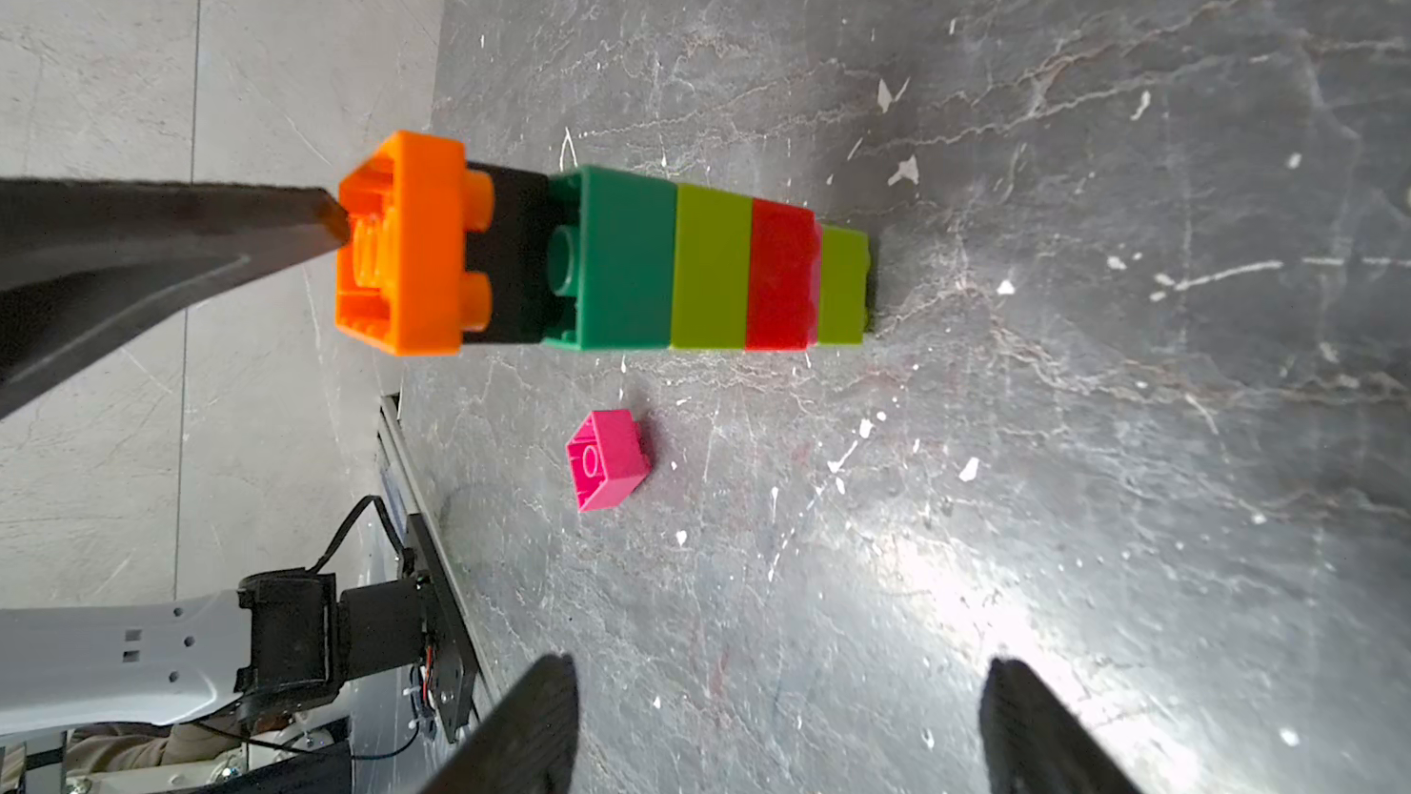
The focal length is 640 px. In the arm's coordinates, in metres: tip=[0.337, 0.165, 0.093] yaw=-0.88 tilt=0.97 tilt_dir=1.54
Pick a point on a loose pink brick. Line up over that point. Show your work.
Loose pink brick: pixel (606, 461)
Spot straight below the gripper: (1054, 583)
Gap right in the image ≈ -0.185 m
Gap up in the image ≈ 0.014 m
Image right, in the arm's axes = (cos(yaw), sin(yaw)) = (cos(-0.88), sin(-0.88)) = (0.637, -0.771)
Image up, in the arm's axes = (-sin(yaw), cos(yaw)) = (0.771, 0.637)
Move = gap right * image right + gap up * image up = -0.185 * (0.637, -0.771) + 0.014 * (0.771, 0.637) = (-0.107, 0.152) m
Target = tip + move = (0.337, 0.165) + (-0.107, 0.152) = (0.230, 0.317) m
Length of the move = sqrt((-0.107)^2 + 0.152^2) = 0.186 m
Lined up to begin with (within 0.02 m)? 0.186 >= 0.02, so no
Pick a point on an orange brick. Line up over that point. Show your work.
Orange brick: pixel (403, 240)
Spot straight below the gripper: (1054, 583)
Gap right in the image ≈ -0.039 m
Gap up in the image ≈ 0.062 m
Image right, in the arm's axes = (cos(yaw), sin(yaw)) = (cos(-0.88), sin(-0.88)) = (0.637, -0.771)
Image up, in the arm's axes = (-sin(yaw), cos(yaw)) = (0.771, 0.637)
Move = gap right * image right + gap up * image up = -0.039 * (0.637, -0.771) + 0.062 * (0.771, 0.637) = (0.023, 0.070) m
Target = tip + move = (0.337, 0.165) + (0.023, 0.070) = (0.360, 0.235) m
Length of the move = sqrt(0.023^2 + 0.070^2) = 0.074 m
Lined up to begin with (within 0.02 m)? 0.074 >= 0.02, so no
